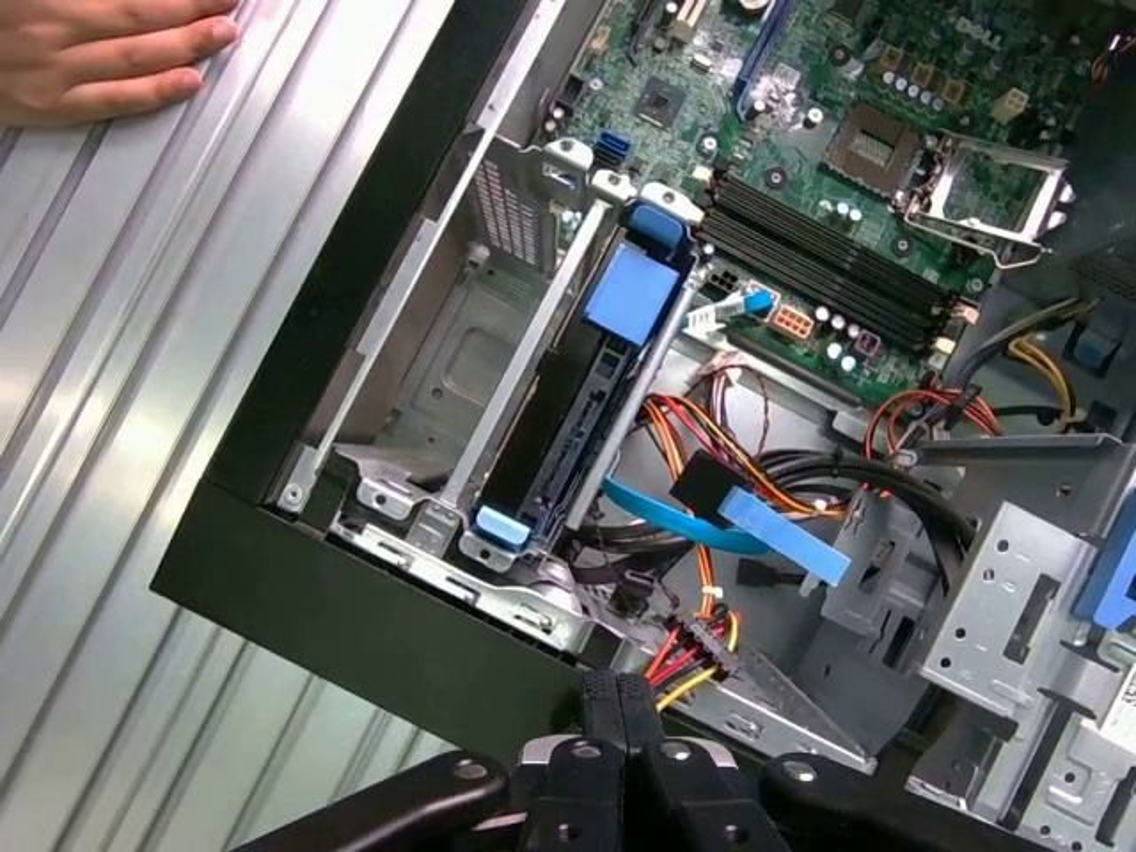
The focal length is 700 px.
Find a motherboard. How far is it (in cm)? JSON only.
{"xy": [813, 102], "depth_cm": 36.5}
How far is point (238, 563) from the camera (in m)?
0.20
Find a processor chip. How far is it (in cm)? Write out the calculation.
Pixel: (874, 146)
Edge pixels: (838, 130), (906, 167)
Apparent size = √((906 − 838)² + (167 − 130)²) = 77 px
Actual size ≈ 4.1 cm
Distance = focal length × actual size ÷ apparent size = 700 × 4.1 ÷ 77 = 37.3 cm
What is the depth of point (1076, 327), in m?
0.37
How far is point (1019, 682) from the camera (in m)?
0.21
